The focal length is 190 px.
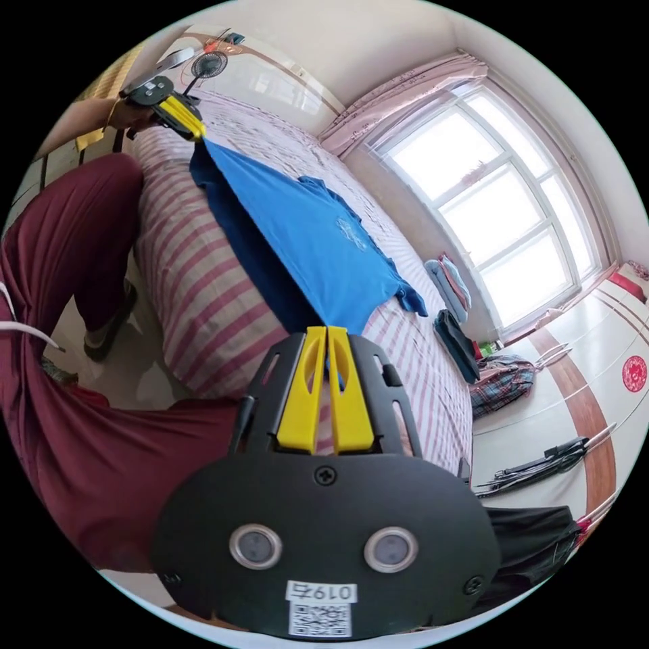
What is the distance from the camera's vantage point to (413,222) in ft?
7.33

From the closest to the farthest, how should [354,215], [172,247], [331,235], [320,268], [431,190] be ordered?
[172,247]
[320,268]
[331,235]
[354,215]
[431,190]

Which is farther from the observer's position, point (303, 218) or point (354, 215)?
point (354, 215)

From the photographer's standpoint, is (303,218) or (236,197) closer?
(236,197)

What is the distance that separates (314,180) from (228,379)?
35.57 inches

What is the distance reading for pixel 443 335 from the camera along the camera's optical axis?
935 millimetres

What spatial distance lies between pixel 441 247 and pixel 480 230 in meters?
0.76

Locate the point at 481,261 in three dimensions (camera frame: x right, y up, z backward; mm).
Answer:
(2283, 1012, -2156)

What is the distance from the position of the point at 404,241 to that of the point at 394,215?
761 millimetres

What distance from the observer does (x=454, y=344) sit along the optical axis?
0.92m

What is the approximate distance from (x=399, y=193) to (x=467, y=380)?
2.52 metres

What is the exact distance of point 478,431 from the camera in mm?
1318

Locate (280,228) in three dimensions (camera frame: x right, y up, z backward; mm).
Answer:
(-104, 228, -388)

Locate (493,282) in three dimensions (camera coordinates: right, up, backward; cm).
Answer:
(248.1, 69.8, -213.5)

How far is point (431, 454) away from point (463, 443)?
37.5 centimetres

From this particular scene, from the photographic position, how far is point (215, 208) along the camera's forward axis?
0.937 ft

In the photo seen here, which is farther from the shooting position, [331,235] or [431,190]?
[431,190]

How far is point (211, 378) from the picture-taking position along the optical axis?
0.31m

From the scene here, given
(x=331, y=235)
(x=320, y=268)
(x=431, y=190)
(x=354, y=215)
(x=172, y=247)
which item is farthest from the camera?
(x=431, y=190)

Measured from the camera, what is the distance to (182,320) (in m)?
0.28

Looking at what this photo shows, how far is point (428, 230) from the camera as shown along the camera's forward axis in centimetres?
219.4

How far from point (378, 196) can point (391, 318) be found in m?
2.56

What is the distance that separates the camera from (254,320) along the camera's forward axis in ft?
0.90
